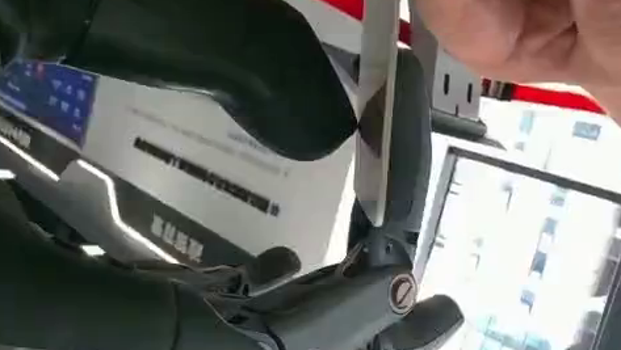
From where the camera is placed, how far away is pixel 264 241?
3533 mm

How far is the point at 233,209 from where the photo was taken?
147.84 inches

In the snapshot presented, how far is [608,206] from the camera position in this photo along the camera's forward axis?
10.423ft

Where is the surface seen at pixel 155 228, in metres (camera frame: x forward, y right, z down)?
(4.304, -1.126, 0.395)

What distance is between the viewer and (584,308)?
3.255 metres

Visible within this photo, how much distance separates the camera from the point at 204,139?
4.005 metres

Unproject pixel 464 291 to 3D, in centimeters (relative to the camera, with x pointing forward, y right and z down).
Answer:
(381.3, 105.1, 79.8)

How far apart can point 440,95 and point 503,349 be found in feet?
9.483

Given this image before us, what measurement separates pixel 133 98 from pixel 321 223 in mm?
2201

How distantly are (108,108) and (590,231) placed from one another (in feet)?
12.511

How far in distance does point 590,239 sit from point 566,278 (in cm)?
28.6

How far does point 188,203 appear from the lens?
4.076 metres

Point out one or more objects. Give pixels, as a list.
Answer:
- thin card (381, 55)

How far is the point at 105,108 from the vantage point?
4.892 m

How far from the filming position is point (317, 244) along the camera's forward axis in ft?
10.653
